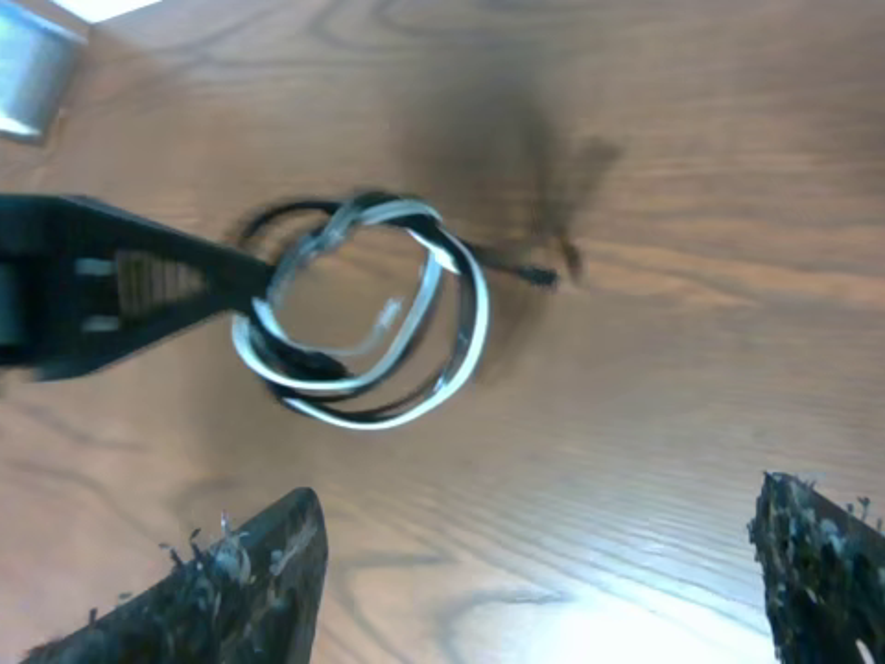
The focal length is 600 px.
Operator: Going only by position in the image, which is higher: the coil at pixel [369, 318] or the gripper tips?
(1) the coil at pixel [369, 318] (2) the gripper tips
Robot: (1)
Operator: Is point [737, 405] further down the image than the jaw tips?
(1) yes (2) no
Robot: (2)
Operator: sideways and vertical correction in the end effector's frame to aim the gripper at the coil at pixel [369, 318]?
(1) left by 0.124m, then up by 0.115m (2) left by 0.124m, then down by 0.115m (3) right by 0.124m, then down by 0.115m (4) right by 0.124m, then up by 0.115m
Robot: (2)
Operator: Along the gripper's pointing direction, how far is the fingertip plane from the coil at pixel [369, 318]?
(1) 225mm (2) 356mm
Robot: (2)
